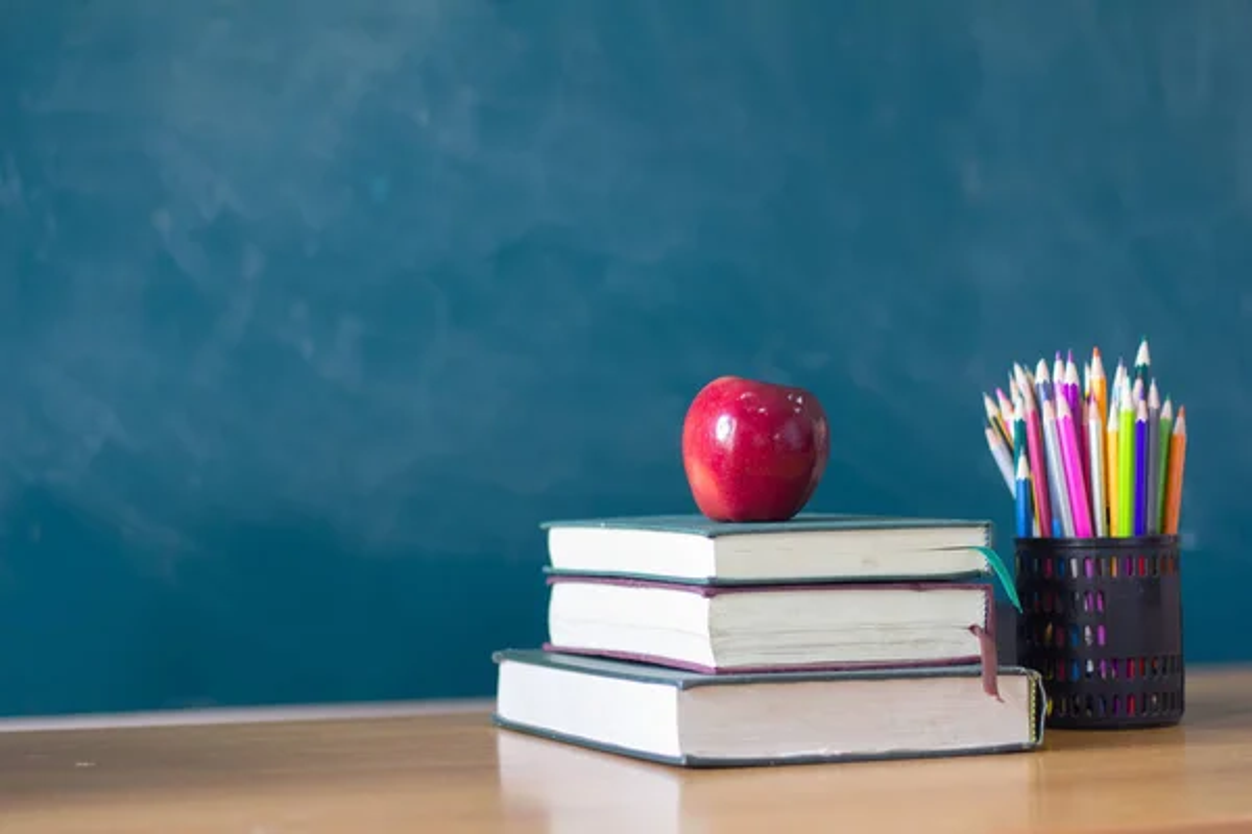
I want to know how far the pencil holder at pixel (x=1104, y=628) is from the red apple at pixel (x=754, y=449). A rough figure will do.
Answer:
0.2 m
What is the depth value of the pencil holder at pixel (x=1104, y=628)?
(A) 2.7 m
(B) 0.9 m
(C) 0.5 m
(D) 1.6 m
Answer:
D
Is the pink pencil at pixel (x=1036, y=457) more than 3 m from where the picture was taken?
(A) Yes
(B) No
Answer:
B
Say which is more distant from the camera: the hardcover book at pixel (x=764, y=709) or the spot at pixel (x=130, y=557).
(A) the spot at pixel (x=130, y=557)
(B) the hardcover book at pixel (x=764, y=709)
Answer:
A
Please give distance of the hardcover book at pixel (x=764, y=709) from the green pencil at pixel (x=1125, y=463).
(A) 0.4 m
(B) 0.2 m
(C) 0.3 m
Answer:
C
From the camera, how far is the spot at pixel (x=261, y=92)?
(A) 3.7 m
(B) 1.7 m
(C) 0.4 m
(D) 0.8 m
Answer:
B
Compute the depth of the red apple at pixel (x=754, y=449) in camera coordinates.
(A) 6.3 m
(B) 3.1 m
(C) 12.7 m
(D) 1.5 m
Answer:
D
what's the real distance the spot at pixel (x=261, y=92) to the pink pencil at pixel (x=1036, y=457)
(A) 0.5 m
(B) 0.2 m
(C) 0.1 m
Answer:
A
